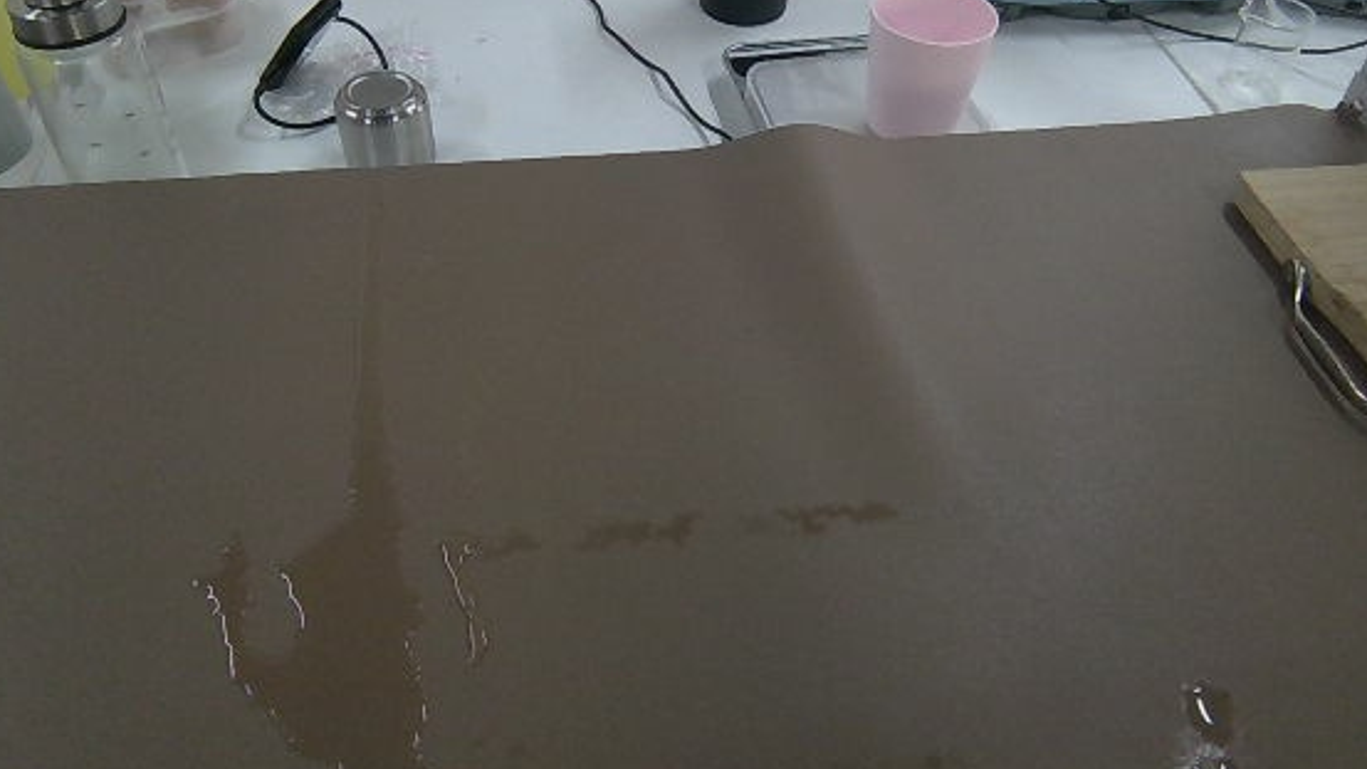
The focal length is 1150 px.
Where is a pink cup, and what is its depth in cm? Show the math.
Location: (930, 28)
Opposite edges: (868, 59), (985, 59)
Size in the image = 985 - 868 = 117 px
True size ~ 6.7 cm
Depth = focal length * true size / size in the image = 1150 * 6.7 / 117 = 65.9 cm
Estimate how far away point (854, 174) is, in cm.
58.7
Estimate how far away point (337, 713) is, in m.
0.368
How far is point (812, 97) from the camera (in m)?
0.772
